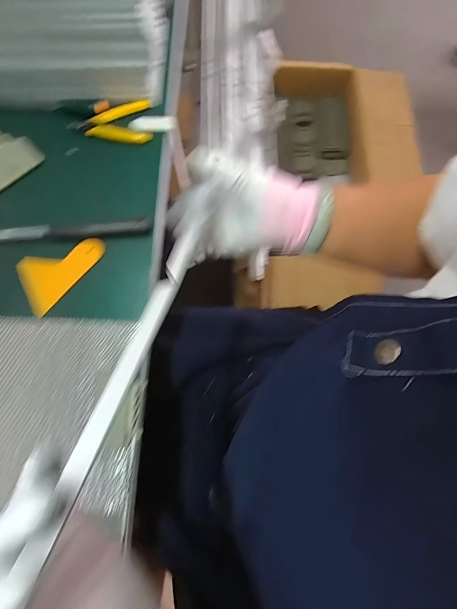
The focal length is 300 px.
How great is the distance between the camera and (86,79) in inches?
17.89

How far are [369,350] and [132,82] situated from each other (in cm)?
51.0

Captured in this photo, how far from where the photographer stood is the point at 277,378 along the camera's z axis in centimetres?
30.5

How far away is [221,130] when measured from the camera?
0.64m

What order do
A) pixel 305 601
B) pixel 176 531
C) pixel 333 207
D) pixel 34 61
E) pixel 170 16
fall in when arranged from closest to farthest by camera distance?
1. pixel 305 601
2. pixel 333 207
3. pixel 176 531
4. pixel 34 61
5. pixel 170 16

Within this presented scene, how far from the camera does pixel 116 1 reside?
1.204 feet

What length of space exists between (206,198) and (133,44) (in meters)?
0.28

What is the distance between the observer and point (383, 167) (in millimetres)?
770

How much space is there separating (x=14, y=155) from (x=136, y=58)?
22.6 cm

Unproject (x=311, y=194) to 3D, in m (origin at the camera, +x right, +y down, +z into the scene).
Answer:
(0.083, -0.110, 0.297)

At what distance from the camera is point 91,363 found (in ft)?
1.16

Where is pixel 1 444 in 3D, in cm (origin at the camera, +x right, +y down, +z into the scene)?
(-24.3, 15.0, 32.0)

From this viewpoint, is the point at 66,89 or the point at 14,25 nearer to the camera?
the point at 14,25

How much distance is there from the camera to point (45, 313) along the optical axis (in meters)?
0.37

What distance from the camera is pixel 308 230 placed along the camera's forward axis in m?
0.31

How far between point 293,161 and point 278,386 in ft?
2.38

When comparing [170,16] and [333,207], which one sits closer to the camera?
[333,207]

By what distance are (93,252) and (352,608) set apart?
0.42m

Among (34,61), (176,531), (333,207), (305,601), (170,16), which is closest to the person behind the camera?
(305,601)

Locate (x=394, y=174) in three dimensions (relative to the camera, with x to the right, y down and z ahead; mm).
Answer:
(430, -338, 772)

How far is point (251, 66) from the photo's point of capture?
0.74 meters

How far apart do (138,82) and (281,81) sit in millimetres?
511

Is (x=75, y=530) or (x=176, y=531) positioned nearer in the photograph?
(x=75, y=530)
